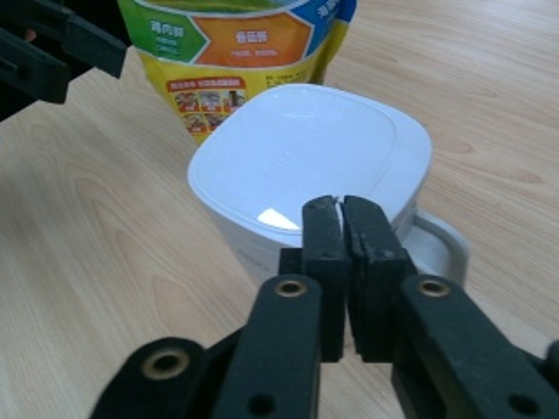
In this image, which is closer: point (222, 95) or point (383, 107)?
point (383, 107)
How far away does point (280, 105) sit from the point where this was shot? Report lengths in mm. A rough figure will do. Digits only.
166
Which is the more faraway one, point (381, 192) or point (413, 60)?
point (413, 60)
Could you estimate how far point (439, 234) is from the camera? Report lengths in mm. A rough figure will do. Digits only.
138
